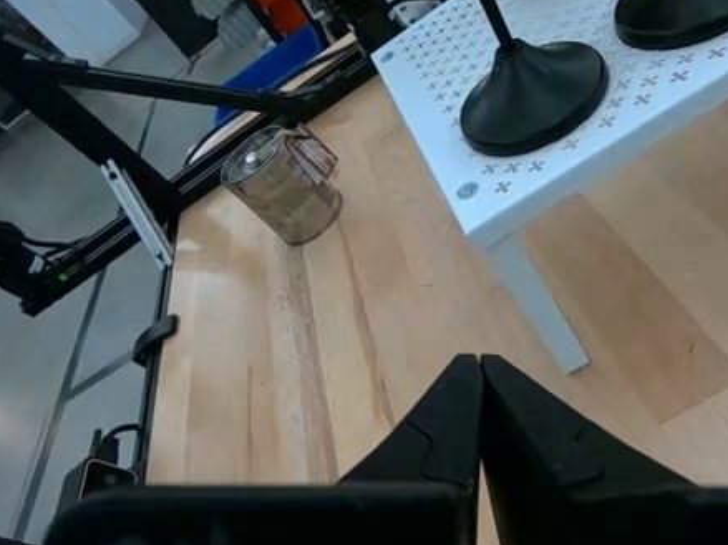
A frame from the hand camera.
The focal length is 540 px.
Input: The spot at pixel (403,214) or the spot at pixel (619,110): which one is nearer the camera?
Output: The spot at pixel (619,110).
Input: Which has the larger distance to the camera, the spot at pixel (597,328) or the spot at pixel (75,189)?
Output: The spot at pixel (75,189).
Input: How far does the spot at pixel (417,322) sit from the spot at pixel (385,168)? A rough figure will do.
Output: 21 centimetres.
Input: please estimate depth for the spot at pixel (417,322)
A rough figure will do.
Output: 39 centimetres.
